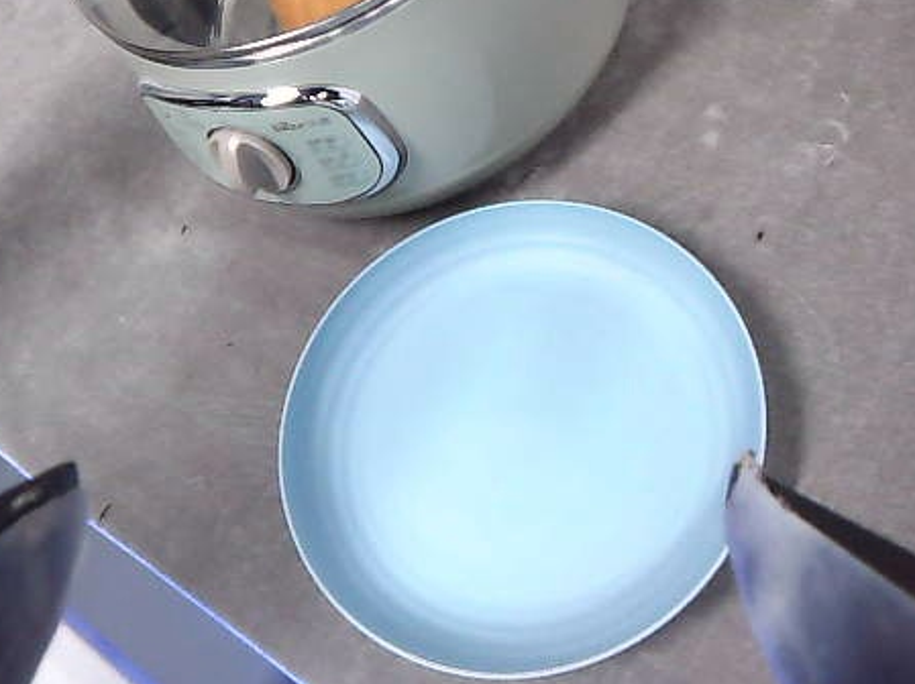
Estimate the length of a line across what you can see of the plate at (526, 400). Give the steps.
Physical size ≈ 19.8 cm
Edges: (435, 666), (602, 209)
Apparent size = √((602 − 435)² + (666 − 209)²) = 487 px
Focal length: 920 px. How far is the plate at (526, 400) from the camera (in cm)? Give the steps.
Depth = focal length × physical size ÷ apparent size = 920 × 19.8 ÷ 487 = 37.4 cm
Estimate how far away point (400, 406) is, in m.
0.412
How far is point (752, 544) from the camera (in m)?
0.123
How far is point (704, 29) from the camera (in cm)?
44.1
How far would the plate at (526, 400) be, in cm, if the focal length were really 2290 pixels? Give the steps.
Depth = focal length × physical size ÷ apparent size = 2290 × 19.8 ÷ 487 = 93.1 cm
